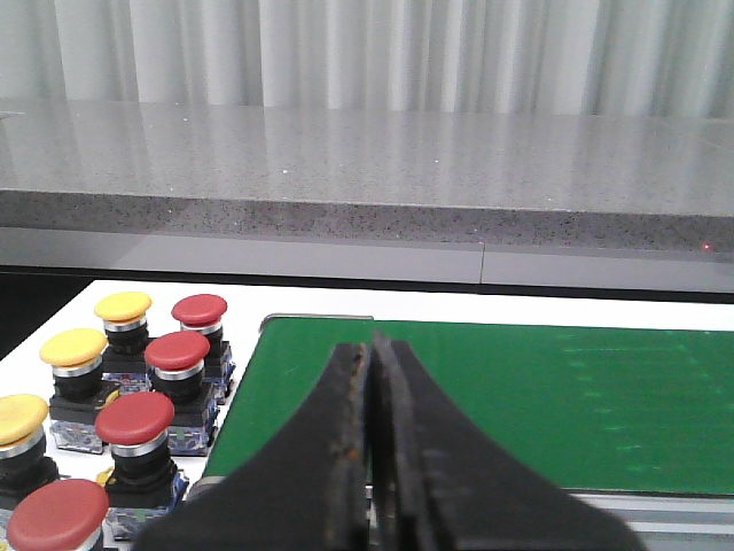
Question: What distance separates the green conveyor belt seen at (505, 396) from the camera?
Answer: approximately 32.0 cm

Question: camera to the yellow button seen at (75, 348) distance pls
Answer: approximately 34.9 cm

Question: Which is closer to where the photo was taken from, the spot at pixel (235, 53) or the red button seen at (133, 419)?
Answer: the red button seen at (133, 419)

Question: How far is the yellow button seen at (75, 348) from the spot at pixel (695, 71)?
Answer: approximately 111.1 cm

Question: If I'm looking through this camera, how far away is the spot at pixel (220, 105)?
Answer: approximately 108.1 cm

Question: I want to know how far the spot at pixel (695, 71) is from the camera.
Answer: approximately 103.9 cm

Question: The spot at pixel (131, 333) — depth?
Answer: approximately 40.1 cm

